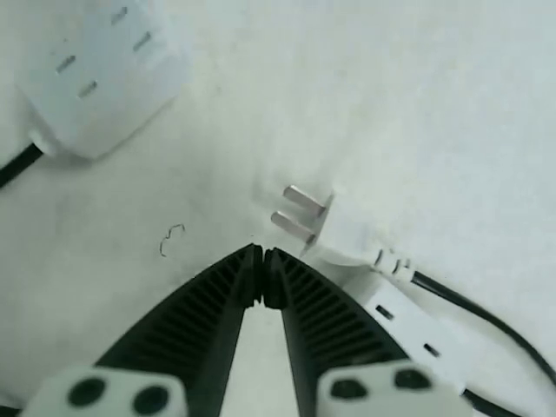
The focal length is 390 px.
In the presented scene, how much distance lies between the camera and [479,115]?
0.496 feet

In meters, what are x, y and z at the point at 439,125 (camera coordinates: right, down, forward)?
(0.059, -0.032, 0.151)

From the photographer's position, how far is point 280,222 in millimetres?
141

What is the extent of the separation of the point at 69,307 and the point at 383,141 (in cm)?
13.3

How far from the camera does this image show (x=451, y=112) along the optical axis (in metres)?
0.151

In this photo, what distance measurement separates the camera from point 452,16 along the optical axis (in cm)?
15.0

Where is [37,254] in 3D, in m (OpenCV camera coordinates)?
(-0.090, 0.017, 0.143)

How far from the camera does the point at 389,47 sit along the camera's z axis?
0.148m

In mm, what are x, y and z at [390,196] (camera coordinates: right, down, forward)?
(41, -5, 151)

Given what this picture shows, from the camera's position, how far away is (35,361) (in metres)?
0.144

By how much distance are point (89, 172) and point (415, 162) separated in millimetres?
122

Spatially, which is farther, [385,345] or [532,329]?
[532,329]

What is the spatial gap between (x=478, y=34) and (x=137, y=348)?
0.158 m

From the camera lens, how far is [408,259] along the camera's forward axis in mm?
143

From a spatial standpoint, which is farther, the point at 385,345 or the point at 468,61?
the point at 468,61

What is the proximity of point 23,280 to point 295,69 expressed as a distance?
4.98 inches

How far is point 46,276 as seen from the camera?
144 mm

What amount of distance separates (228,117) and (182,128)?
0.057 ft

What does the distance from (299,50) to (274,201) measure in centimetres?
5.7

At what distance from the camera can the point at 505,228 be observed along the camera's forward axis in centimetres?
15.4
